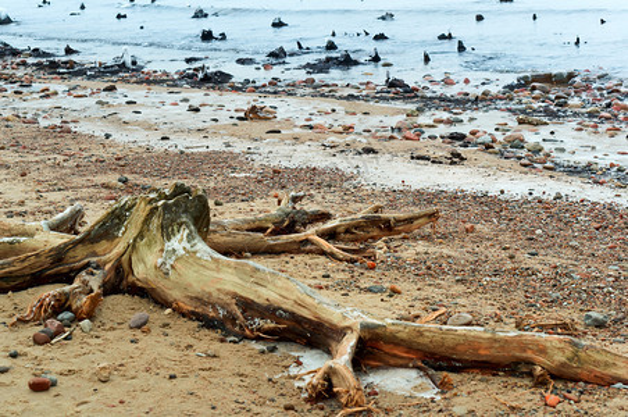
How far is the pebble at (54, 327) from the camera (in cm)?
825.8
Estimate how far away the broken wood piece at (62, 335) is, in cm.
816.4
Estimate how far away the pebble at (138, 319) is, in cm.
873.4
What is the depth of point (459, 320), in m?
9.203
